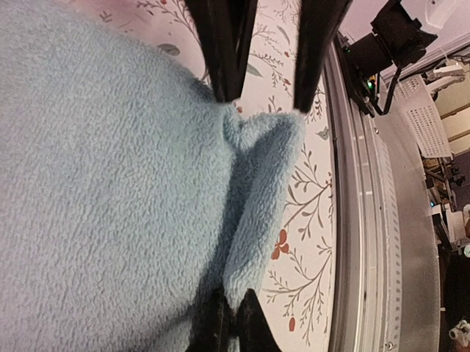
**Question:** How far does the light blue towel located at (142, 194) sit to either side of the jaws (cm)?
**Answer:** 3.1 to the left

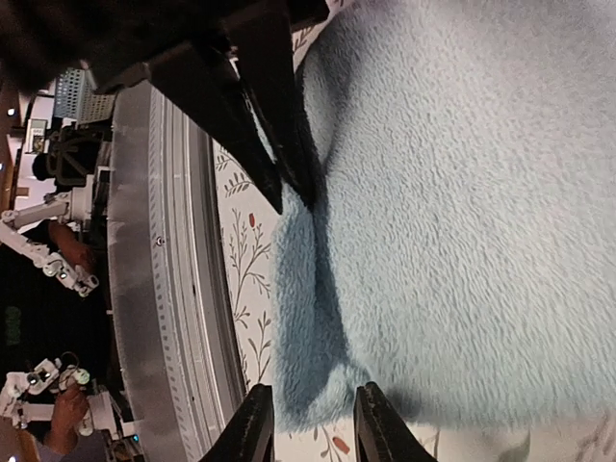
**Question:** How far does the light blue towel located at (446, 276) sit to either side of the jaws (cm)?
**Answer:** 3.8 to the right

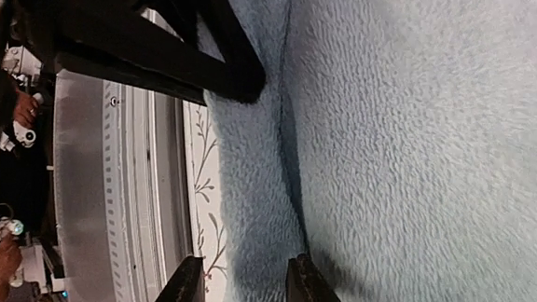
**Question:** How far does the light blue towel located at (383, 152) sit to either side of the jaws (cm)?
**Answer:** 4.4 to the right

